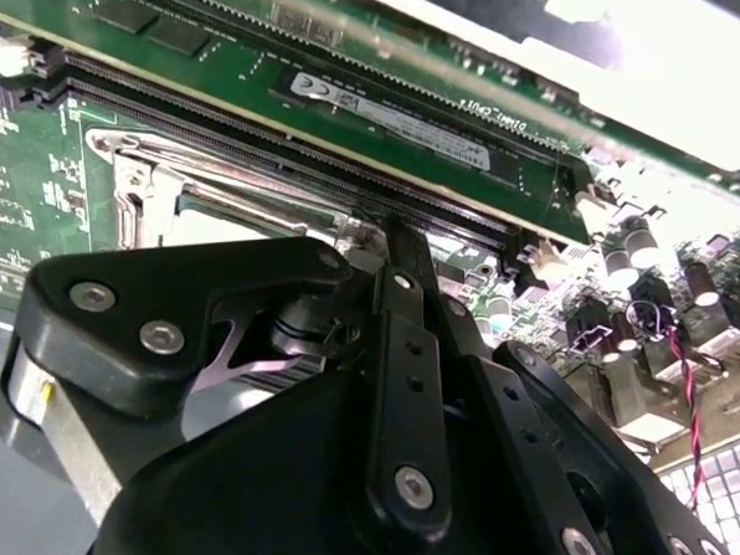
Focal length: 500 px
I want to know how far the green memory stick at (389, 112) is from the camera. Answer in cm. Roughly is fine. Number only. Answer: 11
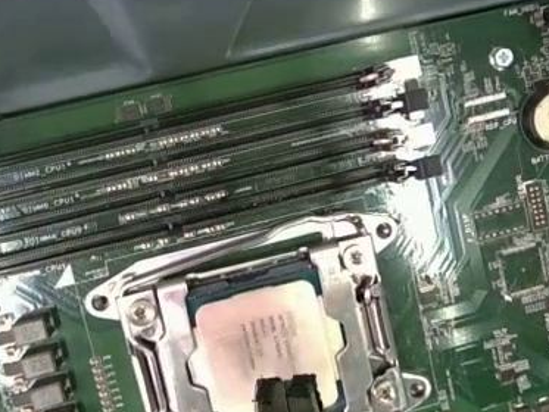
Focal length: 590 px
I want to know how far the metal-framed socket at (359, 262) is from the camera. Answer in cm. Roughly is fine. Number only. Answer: 19
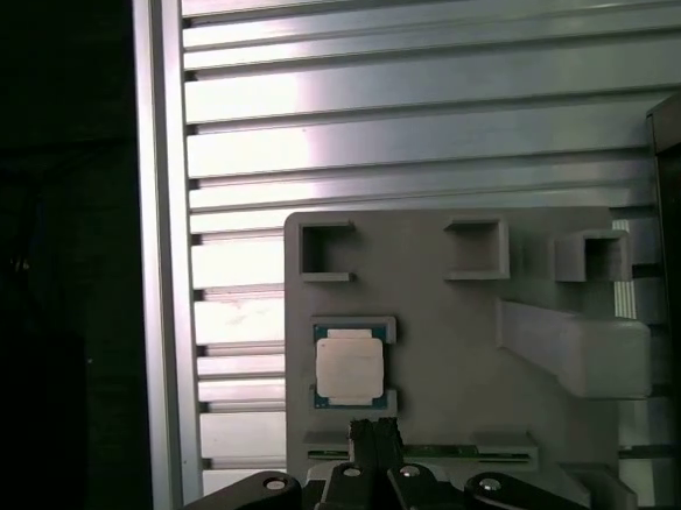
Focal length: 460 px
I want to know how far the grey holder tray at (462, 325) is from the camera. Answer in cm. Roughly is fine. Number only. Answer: 31
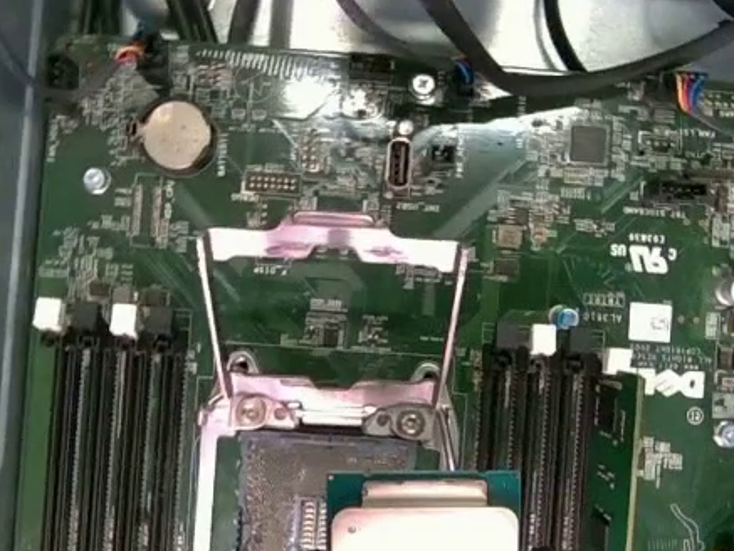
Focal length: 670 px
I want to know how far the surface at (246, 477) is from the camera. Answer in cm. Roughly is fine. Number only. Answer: 19
